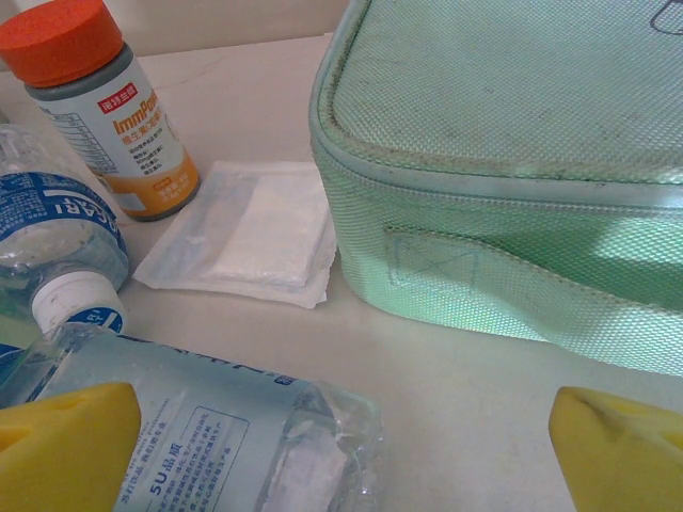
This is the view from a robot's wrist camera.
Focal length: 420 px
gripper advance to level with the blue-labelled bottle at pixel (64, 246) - 94 millimetres.
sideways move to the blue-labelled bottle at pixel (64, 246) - Left: 122 millimetres.
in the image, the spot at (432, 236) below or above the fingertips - Above.
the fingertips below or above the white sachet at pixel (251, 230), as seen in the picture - Below.
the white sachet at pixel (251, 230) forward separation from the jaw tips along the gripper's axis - 140 millimetres.
